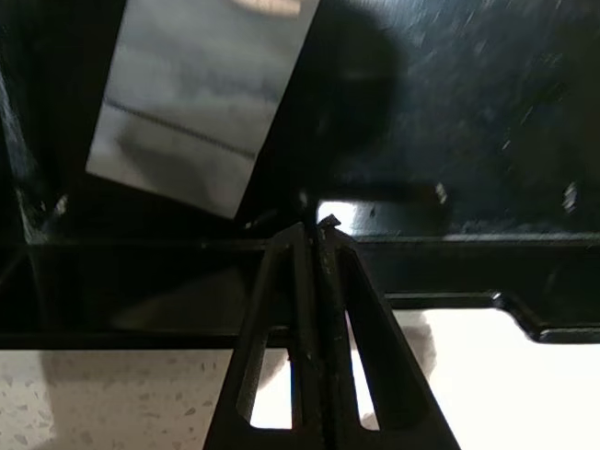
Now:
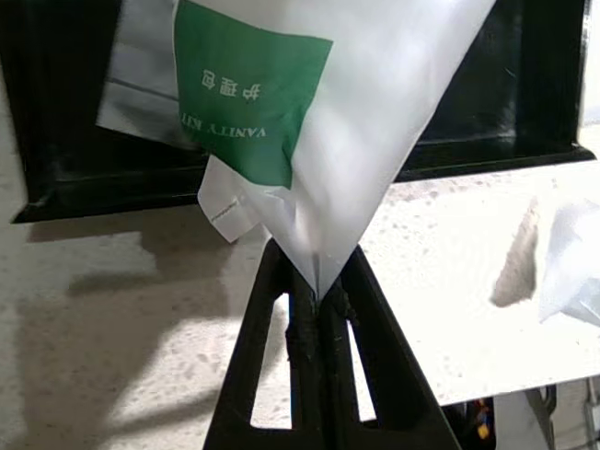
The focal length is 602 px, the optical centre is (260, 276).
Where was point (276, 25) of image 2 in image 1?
moved
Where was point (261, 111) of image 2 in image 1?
moved
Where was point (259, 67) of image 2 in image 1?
moved
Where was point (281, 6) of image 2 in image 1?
moved
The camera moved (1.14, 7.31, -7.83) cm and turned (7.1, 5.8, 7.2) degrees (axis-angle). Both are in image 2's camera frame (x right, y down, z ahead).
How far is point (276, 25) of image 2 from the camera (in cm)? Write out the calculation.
Match in image 1: it moved, so can't triangulate
Depth ≈ 8.1 cm
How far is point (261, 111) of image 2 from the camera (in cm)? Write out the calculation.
Match in image 1: it moved, so can't triangulate
Depth ≈ 8.6 cm
